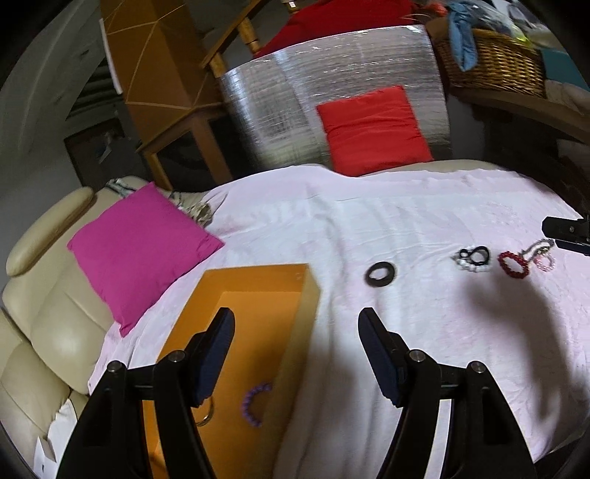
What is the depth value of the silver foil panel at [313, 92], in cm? roughly 82.6 cm
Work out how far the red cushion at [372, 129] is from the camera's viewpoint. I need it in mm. roughly 746 mm
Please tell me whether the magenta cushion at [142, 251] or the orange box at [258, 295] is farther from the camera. the magenta cushion
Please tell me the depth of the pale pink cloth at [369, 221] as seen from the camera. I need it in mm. roughly 444 mm
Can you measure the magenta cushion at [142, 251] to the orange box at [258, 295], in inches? roughly 14.8 in
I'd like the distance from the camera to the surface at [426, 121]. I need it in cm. roughly 77.6 cm
